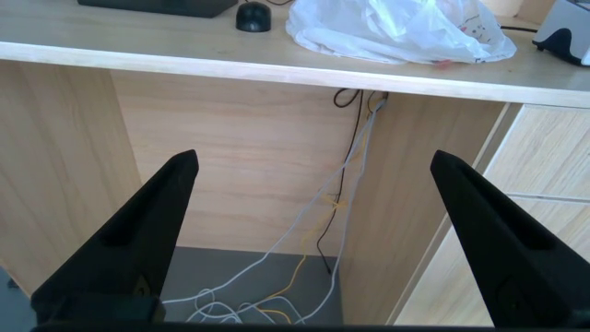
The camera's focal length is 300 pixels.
Q1. What's the length of the vector from the surface at (447, 237) to the surface at (309, 136), in cm?
A1. 50.7 cm

Q2. From this vantage point, how far off is the surface at (309, 136), in cm?
A2. 88.5 cm

Q3. Estimate depth: the surface at (395, 247). Give it in cm.
A3. 63.8 cm

